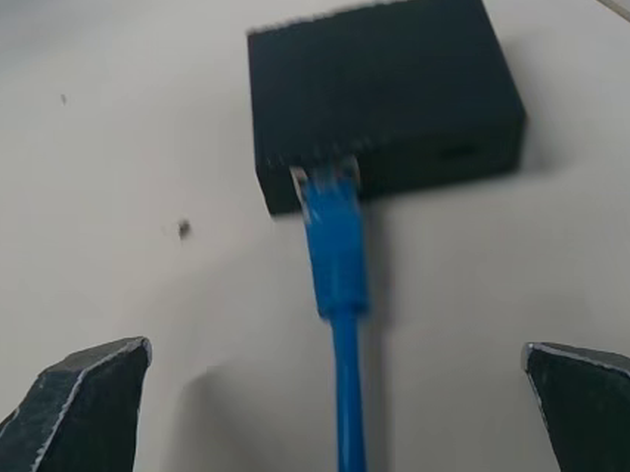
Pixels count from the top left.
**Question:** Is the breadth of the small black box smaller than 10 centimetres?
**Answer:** yep

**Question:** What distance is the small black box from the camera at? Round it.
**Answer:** Estimated at 13 centimetres.

